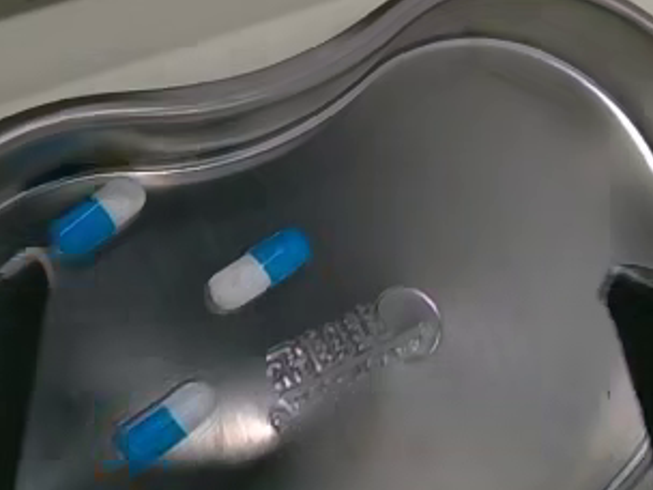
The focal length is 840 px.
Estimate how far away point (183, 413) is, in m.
0.149
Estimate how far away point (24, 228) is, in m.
0.148
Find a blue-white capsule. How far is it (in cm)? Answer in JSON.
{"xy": [82, 228], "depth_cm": 14.8}
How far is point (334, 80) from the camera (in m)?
0.153
